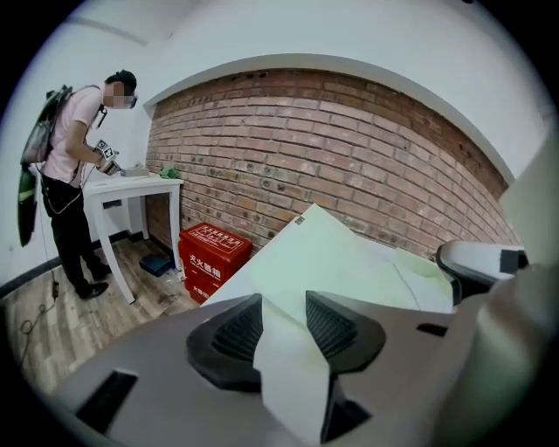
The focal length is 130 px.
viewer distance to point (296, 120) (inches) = 19.2
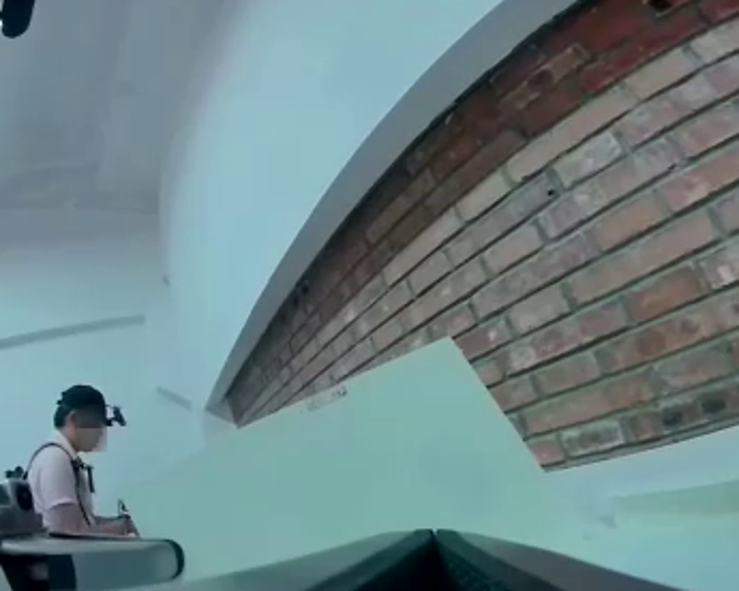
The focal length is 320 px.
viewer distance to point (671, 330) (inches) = 12.9
